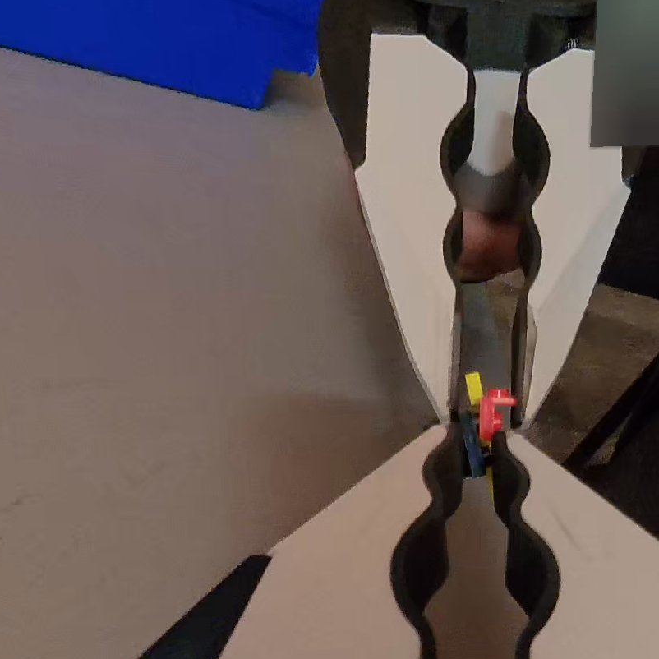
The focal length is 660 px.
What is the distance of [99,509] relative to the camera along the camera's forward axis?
0.20 metres

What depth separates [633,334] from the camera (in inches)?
73.71

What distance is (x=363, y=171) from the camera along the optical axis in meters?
0.17

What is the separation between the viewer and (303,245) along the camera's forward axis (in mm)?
328

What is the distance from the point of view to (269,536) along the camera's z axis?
206mm

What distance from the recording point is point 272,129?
0.40 m

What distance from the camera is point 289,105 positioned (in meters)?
0.42
